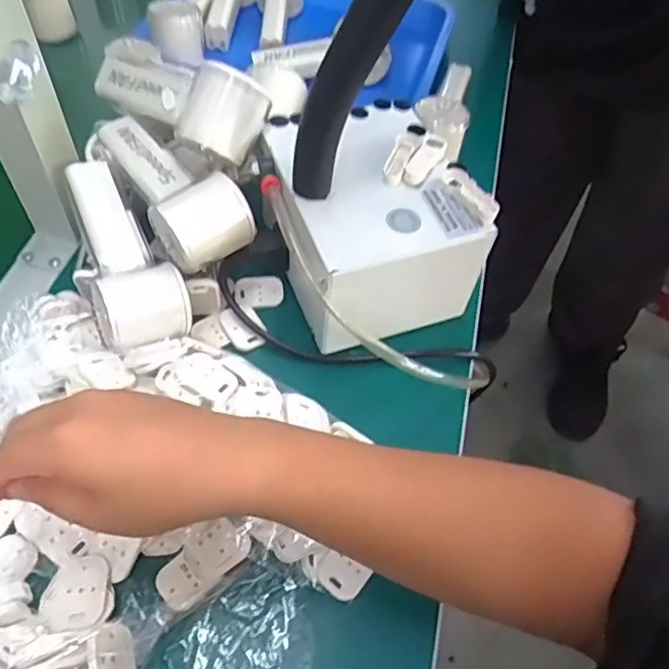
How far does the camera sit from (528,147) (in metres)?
1.081

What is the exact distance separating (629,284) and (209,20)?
0.816m

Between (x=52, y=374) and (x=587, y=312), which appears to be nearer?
(x=52, y=374)

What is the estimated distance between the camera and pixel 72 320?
42.8 cm

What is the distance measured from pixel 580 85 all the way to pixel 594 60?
2.16 inches

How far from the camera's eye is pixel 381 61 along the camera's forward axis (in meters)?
0.629

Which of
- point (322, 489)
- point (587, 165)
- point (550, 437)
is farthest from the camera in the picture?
point (550, 437)

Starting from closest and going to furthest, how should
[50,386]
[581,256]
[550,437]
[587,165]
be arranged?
1. [50,386]
2. [587,165]
3. [581,256]
4. [550,437]

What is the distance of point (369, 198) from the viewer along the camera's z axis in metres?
0.421

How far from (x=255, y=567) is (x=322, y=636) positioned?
0.057 m

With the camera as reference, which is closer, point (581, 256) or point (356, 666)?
point (356, 666)

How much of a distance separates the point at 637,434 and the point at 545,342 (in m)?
0.336

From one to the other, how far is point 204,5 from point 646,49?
533 millimetres

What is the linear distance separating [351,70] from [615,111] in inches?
24.97

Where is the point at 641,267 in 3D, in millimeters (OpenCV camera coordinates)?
(526, -114, 1002)

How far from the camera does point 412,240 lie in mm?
397

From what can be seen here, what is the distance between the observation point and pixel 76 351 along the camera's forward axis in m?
0.418

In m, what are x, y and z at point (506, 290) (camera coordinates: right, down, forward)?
(0.362, -0.092, 1.234)

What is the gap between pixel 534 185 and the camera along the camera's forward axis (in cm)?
111.0

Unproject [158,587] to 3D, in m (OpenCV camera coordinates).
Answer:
(-0.108, 0.154, 0.357)

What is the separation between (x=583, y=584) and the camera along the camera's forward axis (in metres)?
0.285

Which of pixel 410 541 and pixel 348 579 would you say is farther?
pixel 348 579

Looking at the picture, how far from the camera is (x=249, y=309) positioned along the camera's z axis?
477 mm
